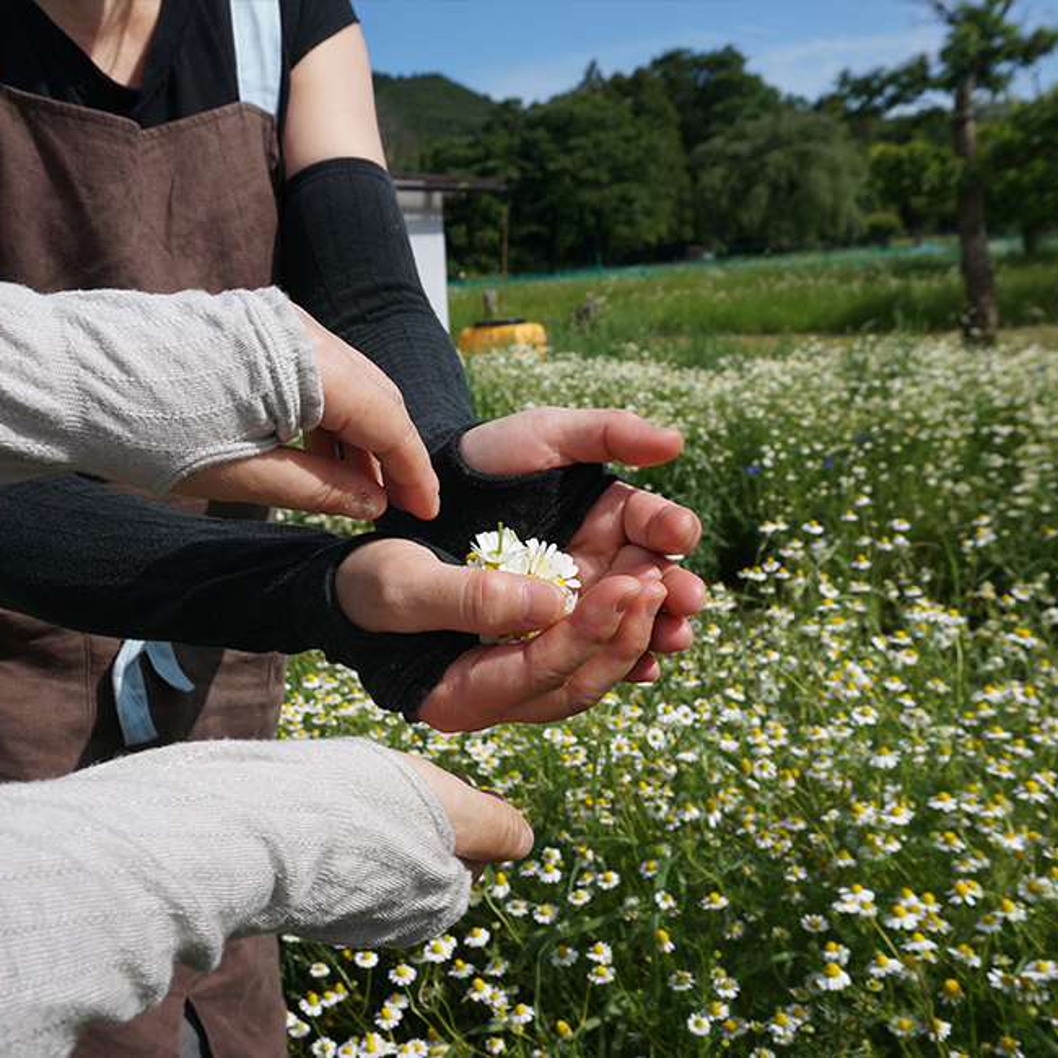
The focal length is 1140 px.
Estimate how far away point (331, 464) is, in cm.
55.5
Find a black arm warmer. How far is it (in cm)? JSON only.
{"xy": [161, 562], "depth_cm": 62.5}
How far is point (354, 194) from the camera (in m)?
0.836
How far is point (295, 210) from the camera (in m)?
0.850
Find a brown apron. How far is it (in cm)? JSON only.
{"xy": [5, 666], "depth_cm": 79.1}
